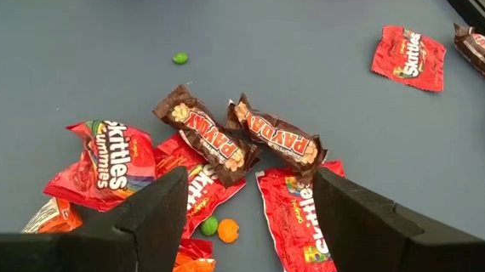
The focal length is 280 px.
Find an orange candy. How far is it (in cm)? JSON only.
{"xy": [228, 227], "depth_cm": 20.1}
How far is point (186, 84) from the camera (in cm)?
27.5
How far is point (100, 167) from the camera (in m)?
0.193
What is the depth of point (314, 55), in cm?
30.8
